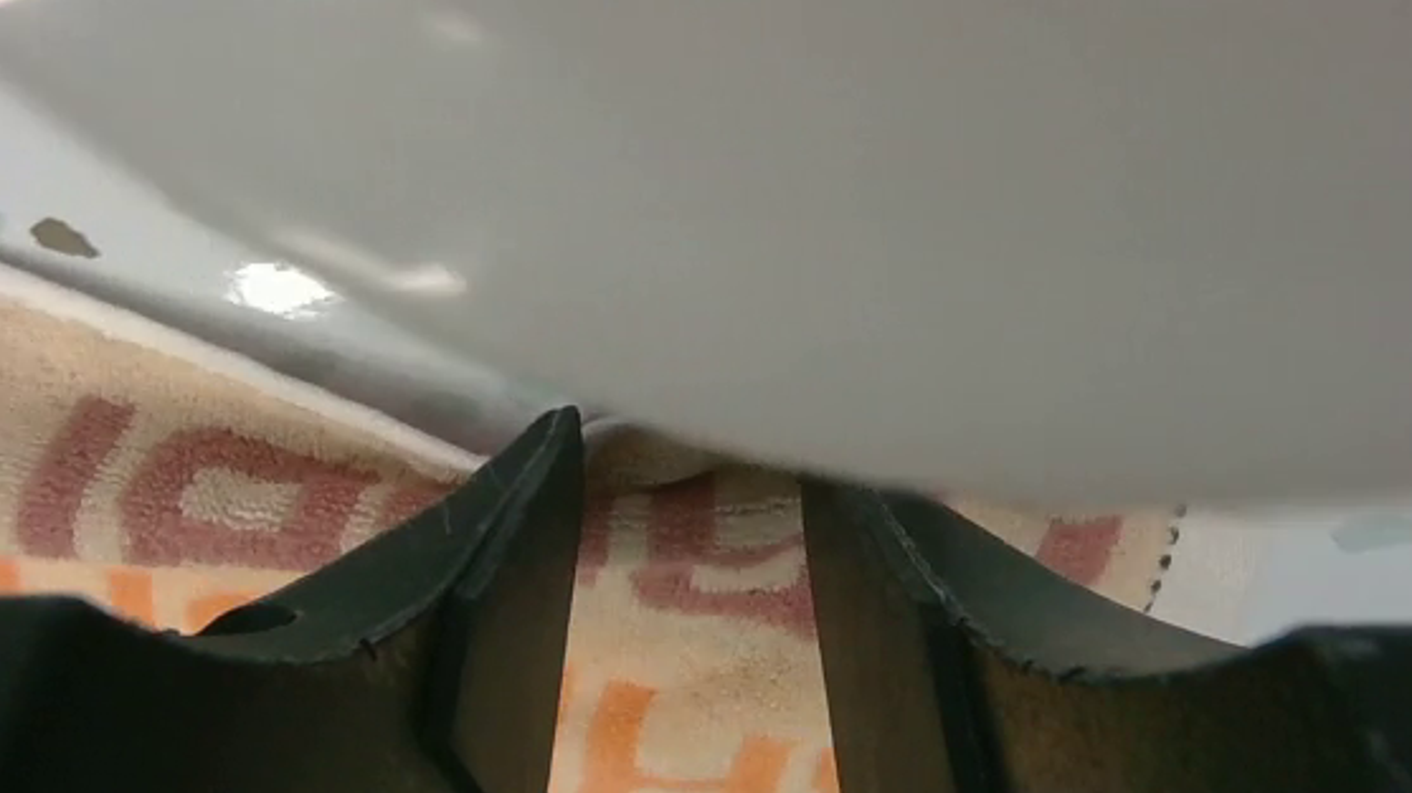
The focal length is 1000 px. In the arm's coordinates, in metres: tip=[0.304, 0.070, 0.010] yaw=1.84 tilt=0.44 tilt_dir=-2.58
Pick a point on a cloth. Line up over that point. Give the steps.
Cloth: at (67, 447)
Going straight down, the gripper lands at: (694, 421)
Offset right in the picture ≈ -0.103 m
Offset up in the picture ≈ -0.010 m
Picture right, in the arm's axes = (cos(yaw), sin(yaw)) = (cos(1.84), sin(1.84)) = (-0.266, 0.964)
Picture up, in the arm's axes = (-sin(yaw), cos(yaw)) = (-0.964, -0.266)
Move = offset right × picture right + offset up × picture up = -0.103 × (-0.266, 0.964) + (-0.010) × (-0.964, -0.266) = (0.037, -0.097) m
New position = tip + move = (0.304, 0.070) + (0.037, -0.097) = (0.341, -0.027) m
Distance to move = √(0.037² + (-0.097)²) = 0.104 m
Lined up before moving (within 0.02 m)? 0.104 ≥ 0.02, so no
